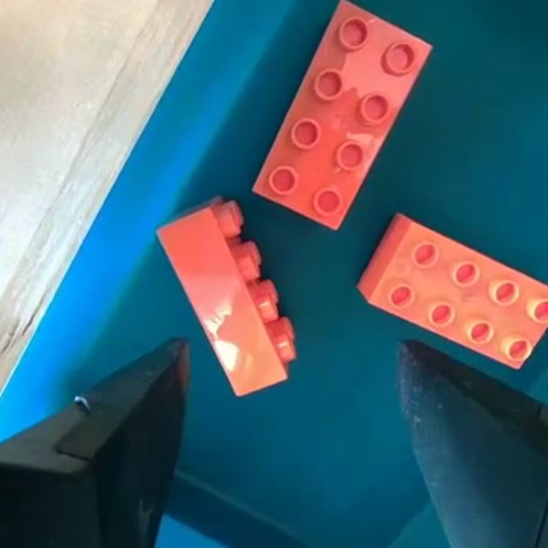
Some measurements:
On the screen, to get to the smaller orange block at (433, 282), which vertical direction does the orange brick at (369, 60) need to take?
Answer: down
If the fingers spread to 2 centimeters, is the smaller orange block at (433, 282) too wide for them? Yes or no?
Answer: Yes.
